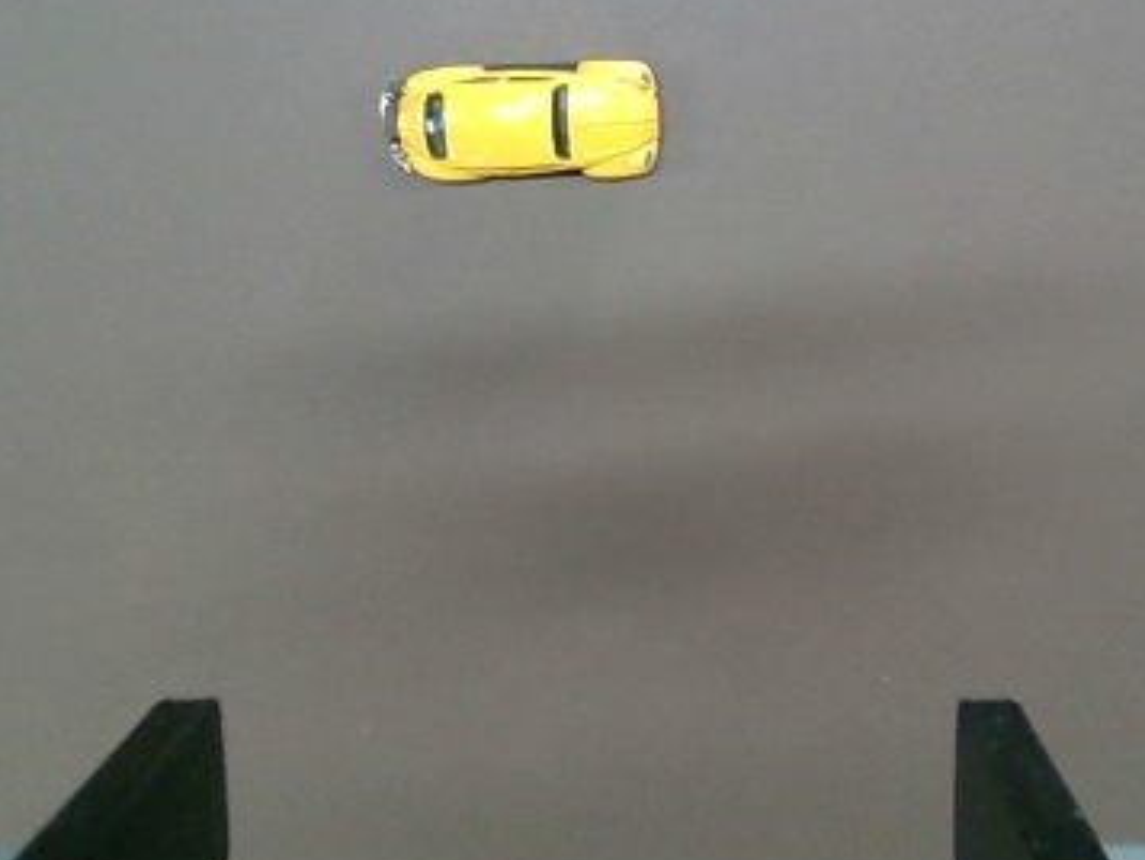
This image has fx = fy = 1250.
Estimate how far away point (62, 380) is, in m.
0.539
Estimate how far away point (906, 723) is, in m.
0.563
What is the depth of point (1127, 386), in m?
0.538
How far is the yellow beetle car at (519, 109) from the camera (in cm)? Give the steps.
Real size ≈ 4.3 cm
Edge pixels: (518, 66), (521, 175)
Size in pixels = sqrt((521 - 518)^2 + (175 - 66)^2) = 109 px
Distance from the camera = focal length * real size / size in pixels = 1250 * 4.3 / 109 = 49.3 cm
